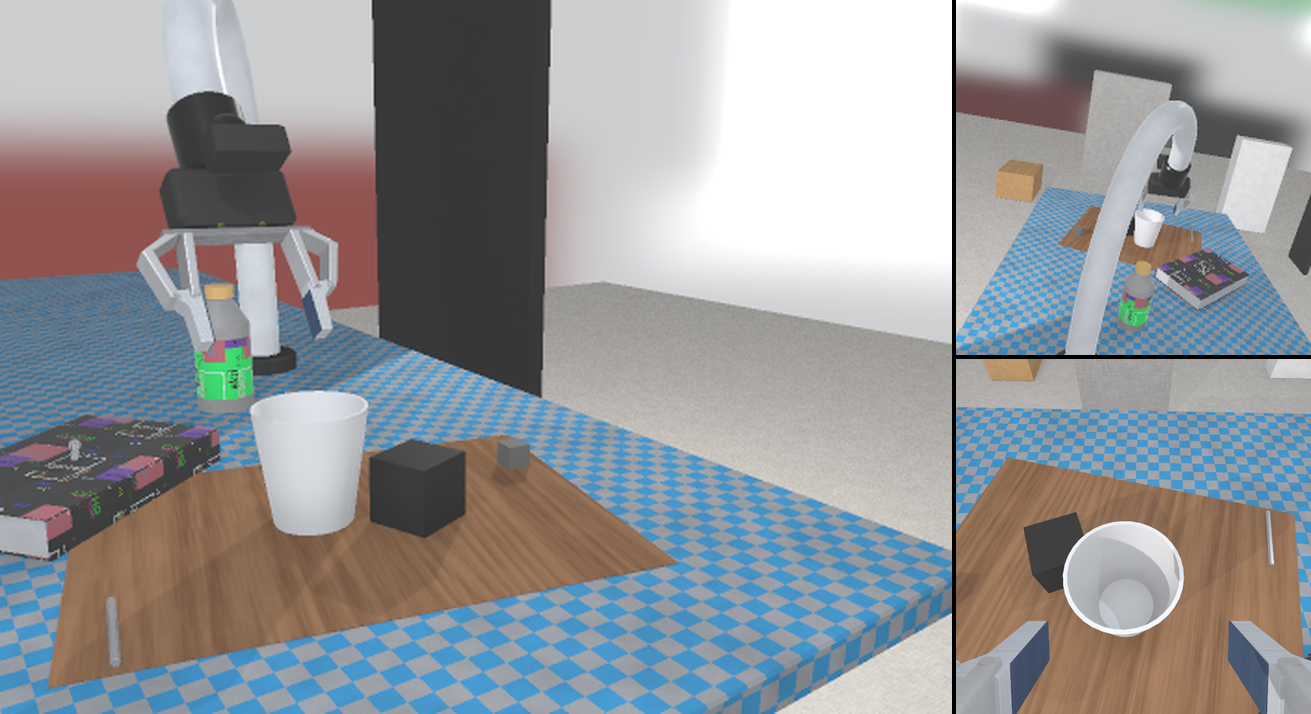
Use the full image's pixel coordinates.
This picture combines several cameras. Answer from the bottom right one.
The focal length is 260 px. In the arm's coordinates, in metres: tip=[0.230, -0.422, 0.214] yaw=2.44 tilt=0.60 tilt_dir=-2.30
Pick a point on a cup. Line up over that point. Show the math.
Cup: at (1123, 578)
Going straight down, the gripper lands at: (1135, 663)
Gap right in the picture ≈ -0.012 m
Gap up in the picture ≈ 0.081 m
Picture right, in the arm's axes = (cos(yaw), sin(yaw)) = (cos(2.44), sin(2.44)) = (-0.764, 0.645)
Picture up, in the arm's axes = (-sin(yaw), cos(yaw)) = (-0.645, -0.764)
Move = gap right * picture right + gap up * picture up = -0.012 * (-0.764, 0.645) + 0.081 * (-0.645, -0.764) = (-0.043, -0.070) m
Goal = tip + move = (0.230, -0.422) + (-0.043, -0.070) = (0.187, -0.492) m
Distance to move = sqrt((-0.043)^2 + (-0.070)^2) = 0.082 m
Lined up already (within 0.02 m)? 0.082 >= 0.02, so no
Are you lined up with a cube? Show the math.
Cube: at (1051, 548)
Going straight down, the gripper lands at: (1135, 663)
Gap right in the picture ≈ -0.077 m
Gap up in the picture ≈ 0.092 m
Picture right, in the arm's axes = (cos(yaw), sin(yaw)) = (cos(2.44), sin(2.44)) = (-0.764, 0.645)
Picture up, in the arm's axes = (-sin(yaw), cos(yaw)) = (-0.645, -0.764)
Move = gap right * picture right + gap up * picture up = -0.077 * (-0.764, 0.645) + 0.092 * (-0.645, -0.764) = (-0.001, -0.120) m
Goal = tip + move = (0.230, -0.422) + (-0.001, -0.120) = (0.229, -0.542) m
Distance to move = sqrt((-0.001)^2 + (-0.120)^2) = 0.120 m
Lined up (within 0.02 m)? 0.120 >= 0.02, so no
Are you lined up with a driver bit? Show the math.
Driver bit: at (1270, 538)
Going straight down, the gripper lands at: (1135, 663)
Gap right in the picture ≈ 0.155 m
Gap up in the picture ≈ 0.131 m
Picture right, in the arm's axes = (cos(yaw), sin(yaw)) = (cos(2.44), sin(2.44)) = (-0.764, 0.645)
Picture up, in the arm's axes = (-sin(yaw), cos(yaw)) = (-0.645, -0.764)
Move = gap right * picture right + gap up * picture up = 0.155 * (-0.764, 0.645) + 0.131 * (-0.645, -0.764) = (-0.203, 0.000) m
Goal = tip + move = (0.230, -0.422) + (-0.203, 0.000) = (0.027, -0.422) m
Distance to move = sqrt((-0.203)^2 + 0.000^2) = 0.203 m
Lined up (within 0.02 m)? 0.203 >= 0.02, so no
